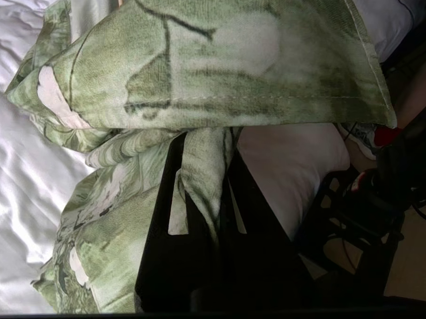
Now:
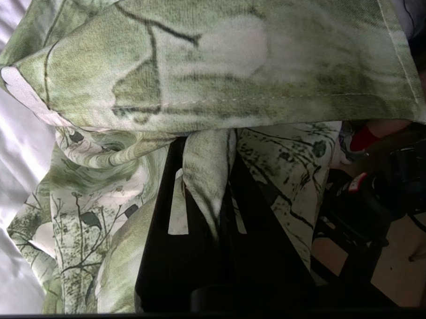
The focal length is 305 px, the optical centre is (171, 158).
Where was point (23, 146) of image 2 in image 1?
[52, 192]
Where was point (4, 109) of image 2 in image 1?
[35, 164]
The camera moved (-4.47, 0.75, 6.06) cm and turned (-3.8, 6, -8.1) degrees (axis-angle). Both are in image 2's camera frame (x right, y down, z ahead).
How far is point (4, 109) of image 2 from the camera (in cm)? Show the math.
Match in image 1: (35, 164)
Lens distortion: small
Without the rotation = (35, 164) rotated by (3.8, -6, 8.1) degrees = (-4, 121)
Shift in y = 121 − 109 = 12 px
Pixels from centre = 121 − 158 = -37 px
Depth = (focal length × move down − pixels from centre × move ahead) ÷ shift = (305 × 0.75 − (-37) × 6.06) ÷ 12 = (228.75 − (-224.22)) ÷ 12 = 452.97 ÷ 12 = 37.7 cm
